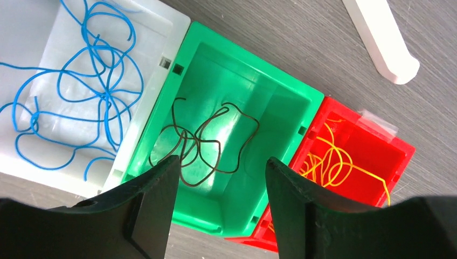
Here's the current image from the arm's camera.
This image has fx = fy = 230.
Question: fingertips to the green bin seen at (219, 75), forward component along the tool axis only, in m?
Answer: 0.120 m

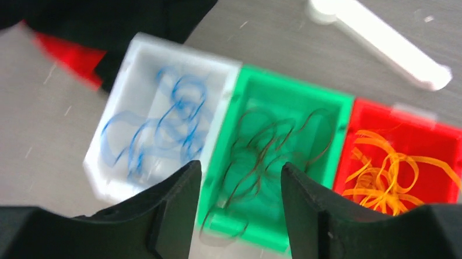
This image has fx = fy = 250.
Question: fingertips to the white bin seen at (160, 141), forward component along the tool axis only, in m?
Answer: 0.122 m

